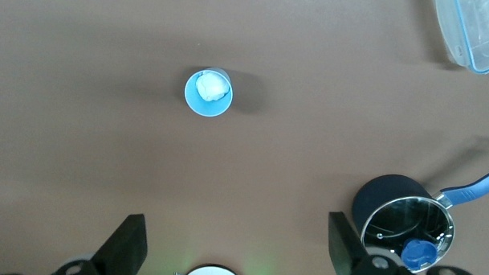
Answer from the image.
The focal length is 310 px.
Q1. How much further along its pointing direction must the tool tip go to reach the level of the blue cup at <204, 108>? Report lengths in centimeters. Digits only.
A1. 37.7

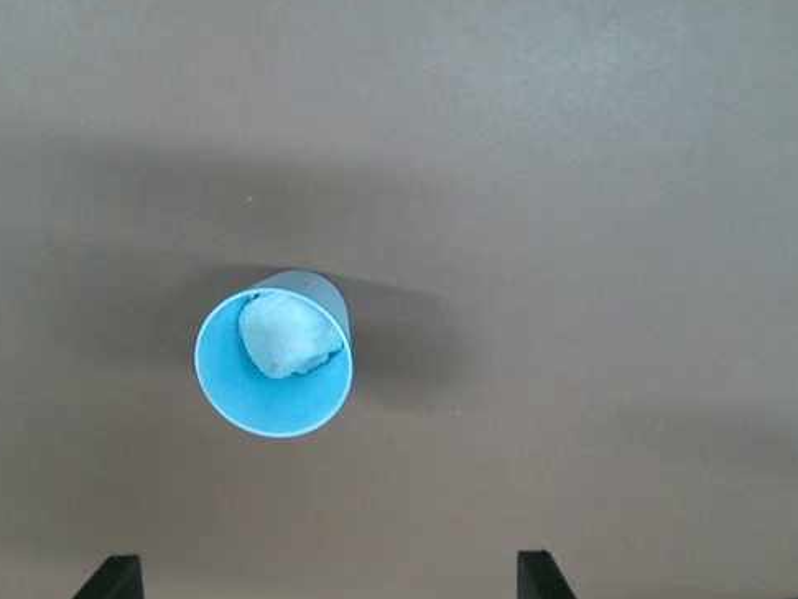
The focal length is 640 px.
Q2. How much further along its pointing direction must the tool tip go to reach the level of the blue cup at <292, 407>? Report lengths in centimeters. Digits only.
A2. 18.1

